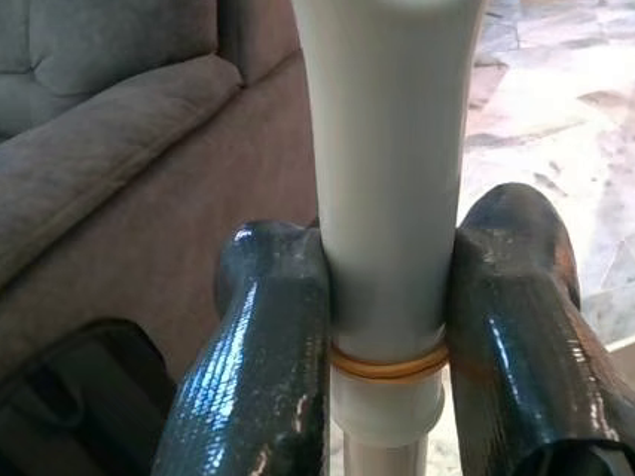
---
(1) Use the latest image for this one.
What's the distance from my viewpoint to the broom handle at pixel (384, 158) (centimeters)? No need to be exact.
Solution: 8
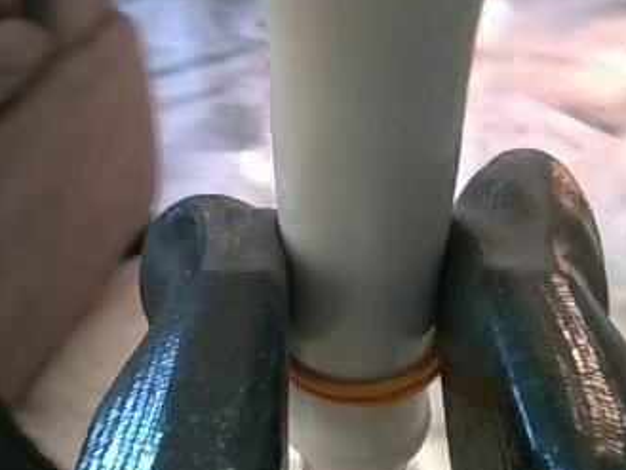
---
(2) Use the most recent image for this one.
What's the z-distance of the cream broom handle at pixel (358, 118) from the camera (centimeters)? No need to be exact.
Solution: 7
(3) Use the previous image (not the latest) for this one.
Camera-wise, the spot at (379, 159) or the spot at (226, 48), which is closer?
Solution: spot at (379, 159)
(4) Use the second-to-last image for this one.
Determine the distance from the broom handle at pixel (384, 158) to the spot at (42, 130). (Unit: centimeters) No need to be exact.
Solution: 89
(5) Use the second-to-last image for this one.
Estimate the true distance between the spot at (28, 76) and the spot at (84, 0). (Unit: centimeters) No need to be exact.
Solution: 21
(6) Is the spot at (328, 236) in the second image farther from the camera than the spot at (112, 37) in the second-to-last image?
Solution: no
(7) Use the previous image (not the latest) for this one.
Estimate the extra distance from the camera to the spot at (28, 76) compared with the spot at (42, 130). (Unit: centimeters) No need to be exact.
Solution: 21
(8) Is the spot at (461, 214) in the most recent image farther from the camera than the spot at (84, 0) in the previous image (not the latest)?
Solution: no
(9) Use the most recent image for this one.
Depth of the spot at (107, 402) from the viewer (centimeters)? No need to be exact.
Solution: 7
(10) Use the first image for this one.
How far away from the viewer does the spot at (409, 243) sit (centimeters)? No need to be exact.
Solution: 8
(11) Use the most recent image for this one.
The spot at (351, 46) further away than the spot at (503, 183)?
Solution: no
